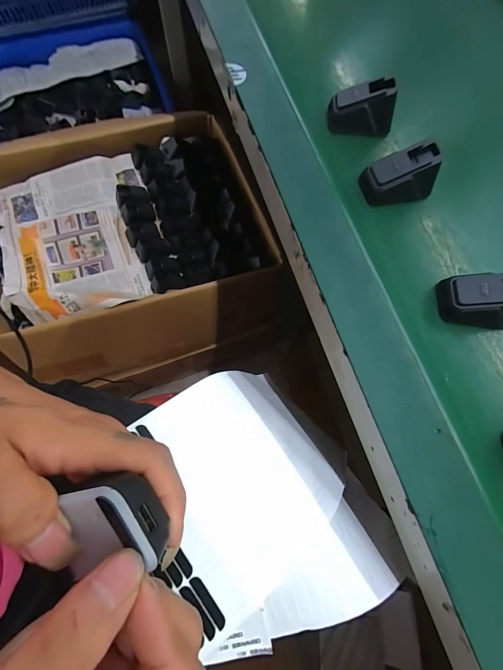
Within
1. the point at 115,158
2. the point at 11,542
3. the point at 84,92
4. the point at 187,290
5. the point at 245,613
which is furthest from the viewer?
the point at 84,92

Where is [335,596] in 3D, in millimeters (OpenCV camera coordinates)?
(63, 197, 219)

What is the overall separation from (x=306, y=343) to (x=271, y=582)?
31.90 inches

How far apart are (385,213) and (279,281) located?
1.225 feet

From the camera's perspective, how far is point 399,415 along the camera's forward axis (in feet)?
0.769

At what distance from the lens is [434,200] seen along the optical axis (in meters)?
1.001

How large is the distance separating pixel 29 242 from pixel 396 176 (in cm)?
68.5

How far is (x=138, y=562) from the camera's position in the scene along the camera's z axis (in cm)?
11.8

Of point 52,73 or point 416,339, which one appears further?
point 52,73

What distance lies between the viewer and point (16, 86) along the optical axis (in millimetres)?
959

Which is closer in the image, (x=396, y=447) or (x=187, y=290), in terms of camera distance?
(x=396, y=447)

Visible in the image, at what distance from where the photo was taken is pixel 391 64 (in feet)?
2.653

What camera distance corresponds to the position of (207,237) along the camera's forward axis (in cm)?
64.4

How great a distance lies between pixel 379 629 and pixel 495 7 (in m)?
1.422

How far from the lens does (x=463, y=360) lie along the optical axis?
255 millimetres

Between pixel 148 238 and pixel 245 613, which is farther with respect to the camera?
pixel 148 238

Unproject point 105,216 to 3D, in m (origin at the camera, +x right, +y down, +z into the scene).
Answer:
(-0.322, -0.261, 0.642)

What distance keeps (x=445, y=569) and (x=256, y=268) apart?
0.536 metres

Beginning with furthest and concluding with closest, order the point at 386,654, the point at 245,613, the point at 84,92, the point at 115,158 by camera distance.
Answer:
the point at 84,92, the point at 386,654, the point at 115,158, the point at 245,613

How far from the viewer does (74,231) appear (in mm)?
622

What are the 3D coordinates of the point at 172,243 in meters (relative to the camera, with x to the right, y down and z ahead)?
(-0.174, -0.201, 0.640)

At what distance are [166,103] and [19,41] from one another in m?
0.554

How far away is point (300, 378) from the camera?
40.13 inches
